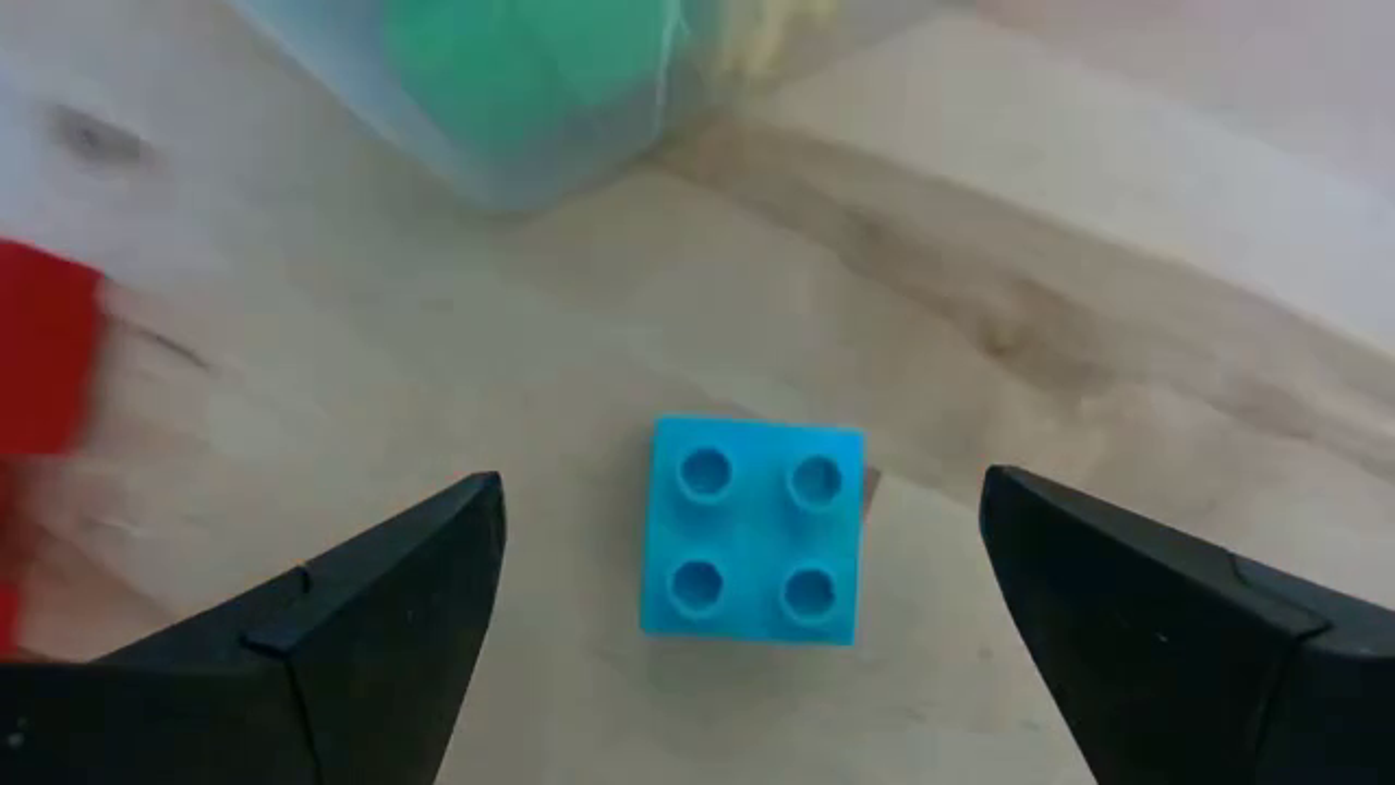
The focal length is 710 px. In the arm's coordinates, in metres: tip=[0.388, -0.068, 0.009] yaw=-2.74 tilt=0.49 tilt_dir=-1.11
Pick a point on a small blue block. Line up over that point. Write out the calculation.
Small blue block: pixel (753, 530)
Where the gripper would land: (762, 513)
Offset right in the image ≈ -0.001 m
Offset up in the image ≈ -0.003 m
Image right, in the arm's axes = (cos(yaw), sin(yaw)) = (cos(-2.74), sin(-2.74)) = (-0.920, -0.391)
Image up, in the arm's axes = (-sin(yaw), cos(yaw)) = (0.391, -0.920)
Move = offset right × image right + offset up × image up = -0.001 × (-0.920, -0.391) + (-0.003) × (0.391, -0.920) = (0.000, 0.003) m
Target = tip + move = (0.388, -0.068) + (0.000, 0.003) = (0.388, -0.065) m
Distance to move = √(0.000² + 0.003²) = 0.003 m
Lined up before the move (within 0.02 m)? 0.003 < 0.02, so yes
